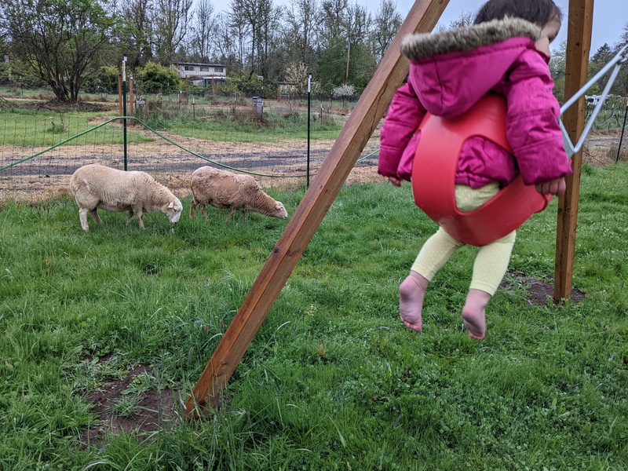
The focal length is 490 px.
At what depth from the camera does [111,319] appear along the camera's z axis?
12.8 ft

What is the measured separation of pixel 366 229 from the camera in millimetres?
6852

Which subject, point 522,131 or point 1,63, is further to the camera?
point 1,63

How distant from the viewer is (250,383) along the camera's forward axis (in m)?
3.11

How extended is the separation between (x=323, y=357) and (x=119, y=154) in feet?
40.6

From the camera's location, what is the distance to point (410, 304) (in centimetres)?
200

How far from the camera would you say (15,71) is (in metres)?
29.3

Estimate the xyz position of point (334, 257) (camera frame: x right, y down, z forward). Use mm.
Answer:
(244, 273, 5949)

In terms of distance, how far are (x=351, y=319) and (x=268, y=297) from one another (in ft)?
5.55

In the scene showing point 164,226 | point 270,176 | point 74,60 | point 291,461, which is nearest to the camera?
point 291,461

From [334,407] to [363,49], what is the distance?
43.7 meters

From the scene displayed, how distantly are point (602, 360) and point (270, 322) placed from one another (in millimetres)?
2554

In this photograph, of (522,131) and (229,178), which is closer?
(522,131)

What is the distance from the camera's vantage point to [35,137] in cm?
1520

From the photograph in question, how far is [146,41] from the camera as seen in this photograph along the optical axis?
3869 cm

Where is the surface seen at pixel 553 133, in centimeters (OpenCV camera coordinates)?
(77, -32, 156)

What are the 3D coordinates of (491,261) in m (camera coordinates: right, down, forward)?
(0.69, 0.10, 1.90)

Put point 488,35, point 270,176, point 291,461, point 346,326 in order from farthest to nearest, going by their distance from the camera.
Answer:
1. point 270,176
2. point 346,326
3. point 291,461
4. point 488,35

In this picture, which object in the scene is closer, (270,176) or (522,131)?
(522,131)

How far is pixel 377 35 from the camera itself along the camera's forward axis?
4219 cm

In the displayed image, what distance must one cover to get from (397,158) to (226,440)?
1.69m

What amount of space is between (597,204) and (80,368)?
8.74 meters

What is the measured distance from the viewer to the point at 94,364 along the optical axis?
350cm
